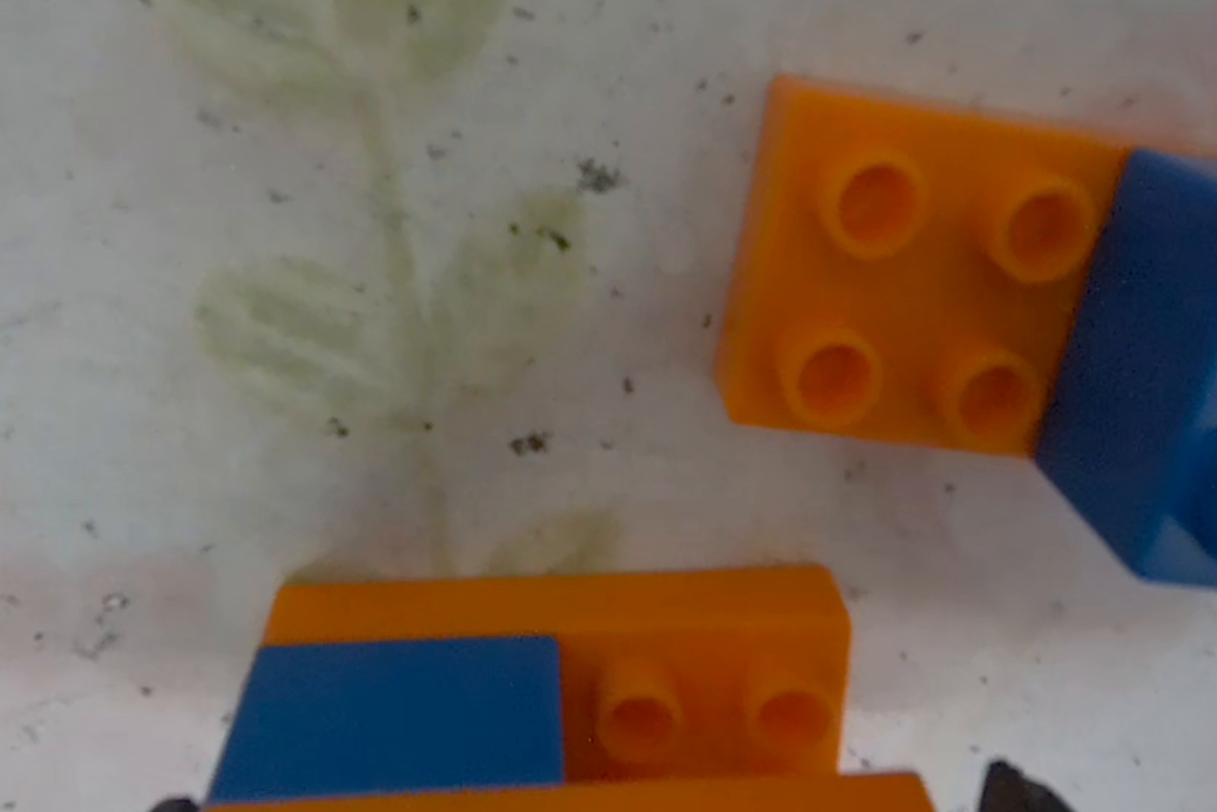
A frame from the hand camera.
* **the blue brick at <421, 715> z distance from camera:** 4 inches
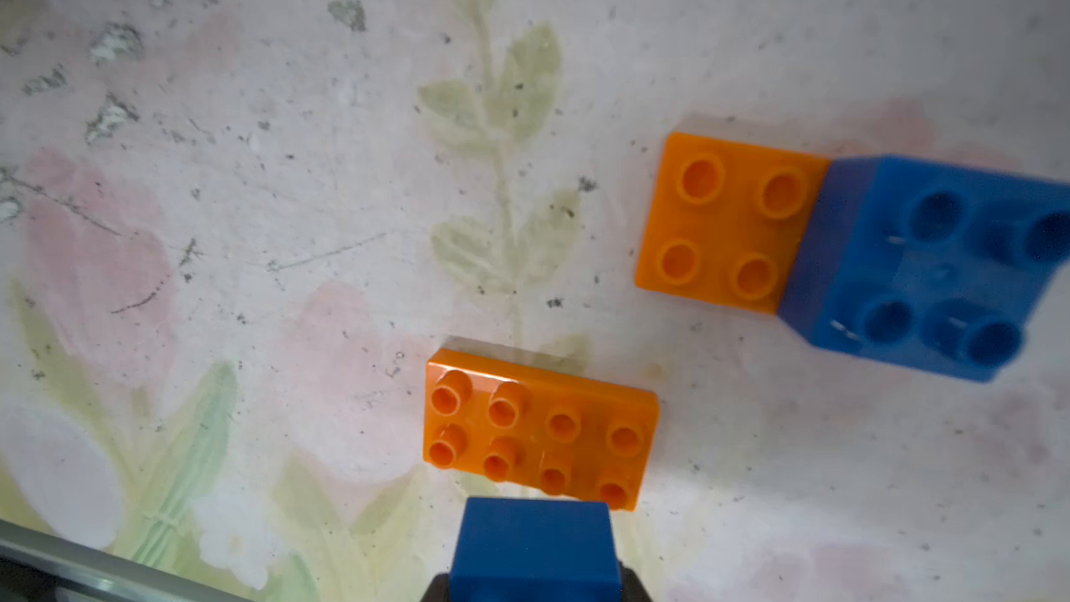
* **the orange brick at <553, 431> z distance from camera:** 4 inches
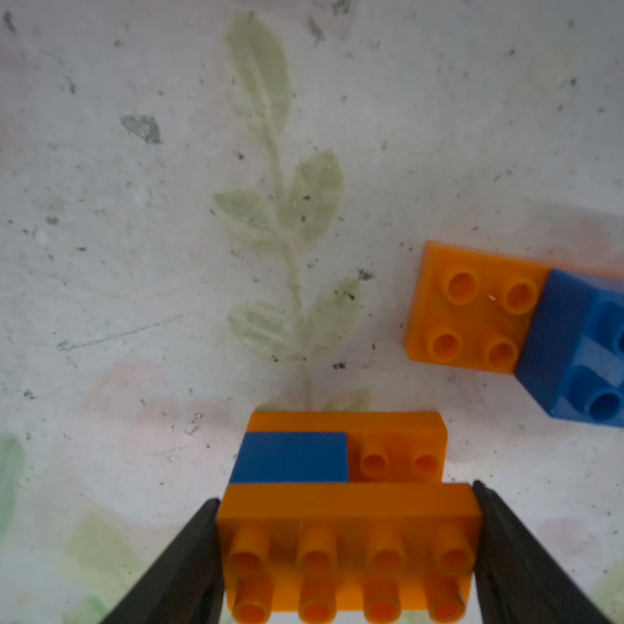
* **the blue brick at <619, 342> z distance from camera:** 3 inches
